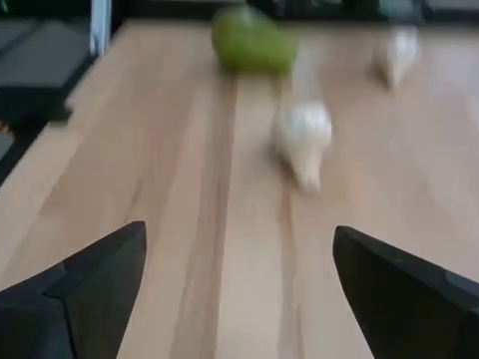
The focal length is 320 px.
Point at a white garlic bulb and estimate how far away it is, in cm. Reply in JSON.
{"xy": [301, 131], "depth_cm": 25.6}
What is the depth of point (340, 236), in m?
0.102
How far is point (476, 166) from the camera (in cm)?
26.8
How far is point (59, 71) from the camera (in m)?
0.403
